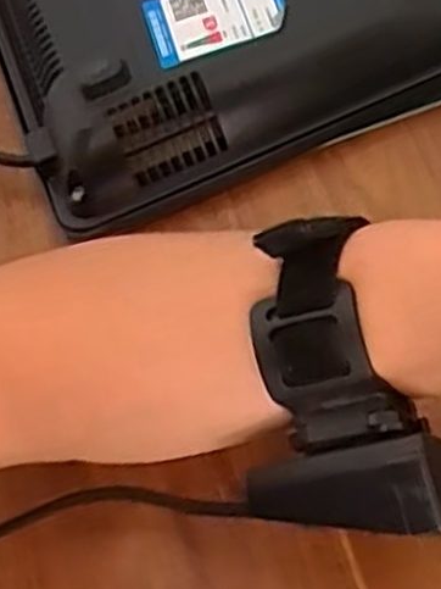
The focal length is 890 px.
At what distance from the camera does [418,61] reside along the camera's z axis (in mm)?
441

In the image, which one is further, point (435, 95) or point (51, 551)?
point (435, 95)

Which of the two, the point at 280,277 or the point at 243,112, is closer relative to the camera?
the point at 280,277

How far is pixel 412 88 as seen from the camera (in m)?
0.445

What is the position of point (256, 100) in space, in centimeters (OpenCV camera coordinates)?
(1.8, -9.8, 44.4)

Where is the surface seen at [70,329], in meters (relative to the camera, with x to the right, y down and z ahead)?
(-0.051, 0.011, 0.316)

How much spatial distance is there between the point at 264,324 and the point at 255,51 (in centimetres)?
18.7

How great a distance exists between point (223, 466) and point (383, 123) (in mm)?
199

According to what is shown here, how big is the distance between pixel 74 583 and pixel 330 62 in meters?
0.267

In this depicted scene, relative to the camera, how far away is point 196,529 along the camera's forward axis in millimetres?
382

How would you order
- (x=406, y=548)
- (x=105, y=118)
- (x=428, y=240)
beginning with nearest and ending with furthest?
(x=428, y=240)
(x=406, y=548)
(x=105, y=118)

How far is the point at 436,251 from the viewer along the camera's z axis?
266 millimetres

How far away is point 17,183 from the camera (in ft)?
1.582

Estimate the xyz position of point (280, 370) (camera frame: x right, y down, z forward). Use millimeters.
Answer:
(19, 24, 285)

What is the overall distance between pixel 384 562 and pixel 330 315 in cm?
13.2

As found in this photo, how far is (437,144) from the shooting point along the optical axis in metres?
0.449

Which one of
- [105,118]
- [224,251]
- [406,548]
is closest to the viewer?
[224,251]

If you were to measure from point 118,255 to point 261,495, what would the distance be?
100 mm

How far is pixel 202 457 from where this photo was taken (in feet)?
1.153

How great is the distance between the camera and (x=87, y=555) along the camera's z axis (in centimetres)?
38.7

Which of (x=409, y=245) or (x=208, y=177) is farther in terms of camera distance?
(x=208, y=177)

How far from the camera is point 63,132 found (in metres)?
0.431

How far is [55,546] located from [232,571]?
0.076m
